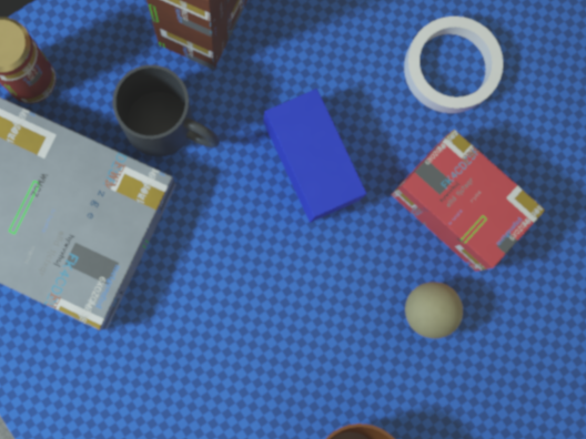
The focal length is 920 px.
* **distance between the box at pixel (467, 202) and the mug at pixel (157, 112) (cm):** 33.3
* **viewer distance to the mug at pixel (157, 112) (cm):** 96.9
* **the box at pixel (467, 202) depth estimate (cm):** 91.6
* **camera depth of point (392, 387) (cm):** 95.8
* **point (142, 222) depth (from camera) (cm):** 90.1
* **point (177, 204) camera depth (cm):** 96.4
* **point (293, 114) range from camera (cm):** 92.7
